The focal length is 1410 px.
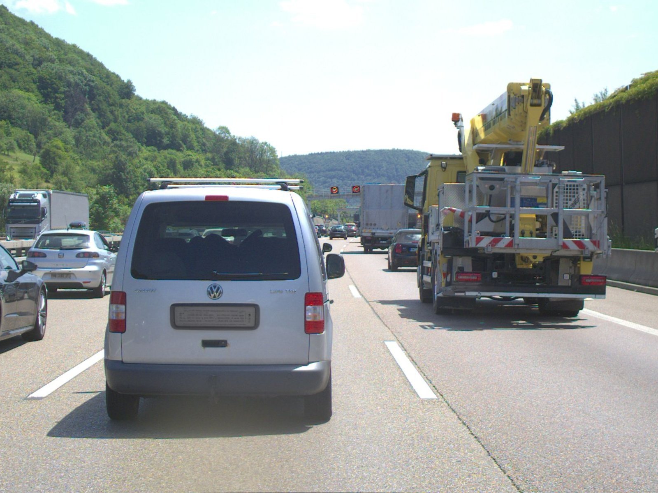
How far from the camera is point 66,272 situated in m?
28.5

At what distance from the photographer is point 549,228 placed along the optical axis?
21677mm

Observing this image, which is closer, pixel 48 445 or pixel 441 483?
pixel 441 483

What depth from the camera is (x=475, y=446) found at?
9.75 metres

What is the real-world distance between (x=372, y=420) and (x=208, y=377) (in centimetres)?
173

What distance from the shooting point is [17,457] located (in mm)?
9185

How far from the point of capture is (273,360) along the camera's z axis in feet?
32.5

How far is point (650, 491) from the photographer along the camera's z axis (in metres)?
8.17

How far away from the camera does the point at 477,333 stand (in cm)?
2001

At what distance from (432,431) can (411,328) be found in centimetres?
1016

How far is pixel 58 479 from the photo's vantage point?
331 inches

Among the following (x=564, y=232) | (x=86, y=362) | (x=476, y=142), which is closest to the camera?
(x=86, y=362)

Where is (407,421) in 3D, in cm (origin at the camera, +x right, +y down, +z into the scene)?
(61, 136, 1104)

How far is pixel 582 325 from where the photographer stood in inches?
833

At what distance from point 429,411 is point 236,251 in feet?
7.40

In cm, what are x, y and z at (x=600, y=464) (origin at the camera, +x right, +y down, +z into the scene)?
(173, 138, 901)

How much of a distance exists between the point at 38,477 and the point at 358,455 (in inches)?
83.2

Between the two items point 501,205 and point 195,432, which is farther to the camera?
point 501,205

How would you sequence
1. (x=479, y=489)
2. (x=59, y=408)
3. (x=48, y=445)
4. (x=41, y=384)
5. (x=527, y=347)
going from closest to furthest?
(x=479, y=489) → (x=48, y=445) → (x=59, y=408) → (x=41, y=384) → (x=527, y=347)

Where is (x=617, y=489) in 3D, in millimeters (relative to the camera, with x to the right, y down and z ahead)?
(1663, 1395, 8146)

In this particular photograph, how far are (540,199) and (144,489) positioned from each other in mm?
14326

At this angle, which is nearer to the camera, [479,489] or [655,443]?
[479,489]

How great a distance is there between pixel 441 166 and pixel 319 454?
63.3 feet
